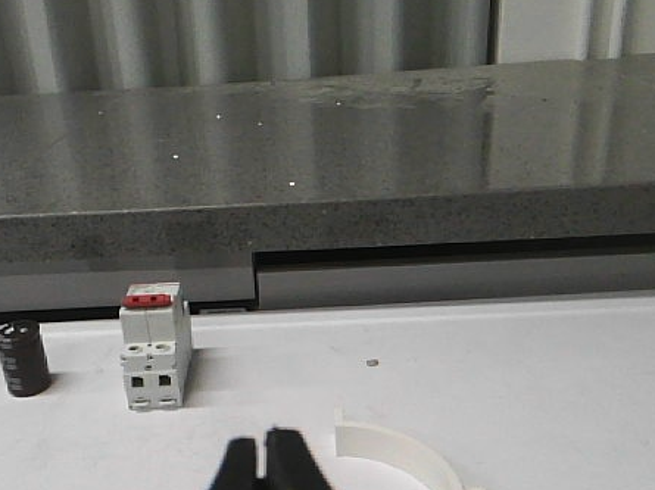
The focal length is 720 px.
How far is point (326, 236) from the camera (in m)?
0.555
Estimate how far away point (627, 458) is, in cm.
40.5
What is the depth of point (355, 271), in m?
0.587
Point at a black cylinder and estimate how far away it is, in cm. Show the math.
Location: (19, 345)
Opposite edges: (13, 321), (32, 395)
Size in the image = √((32 − 13)² + (395 − 321)²) = 76 px
Actual size ≈ 5.3 cm
Distance = focal length × actual size ÷ size in the image = 720 × 5.3 ÷ 76 = 50.2 cm
